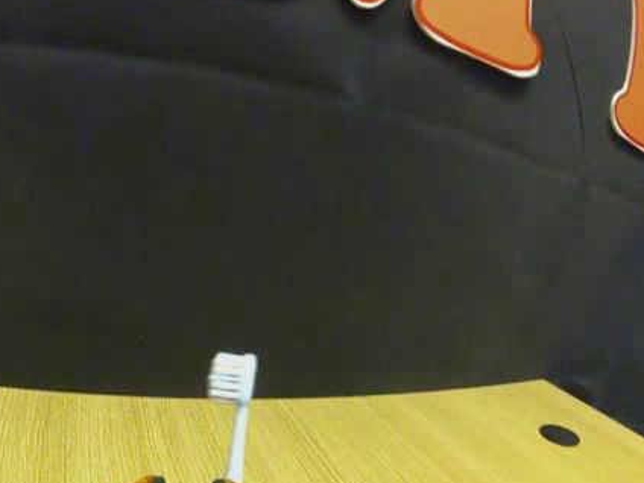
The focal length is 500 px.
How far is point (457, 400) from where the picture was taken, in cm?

56.2 centimetres

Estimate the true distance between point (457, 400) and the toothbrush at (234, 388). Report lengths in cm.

46.2 centimetres

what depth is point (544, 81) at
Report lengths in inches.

18.0 inches

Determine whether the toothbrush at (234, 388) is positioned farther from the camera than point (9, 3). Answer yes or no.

no

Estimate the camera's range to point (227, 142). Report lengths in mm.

356 millimetres

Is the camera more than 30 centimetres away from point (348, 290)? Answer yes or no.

yes

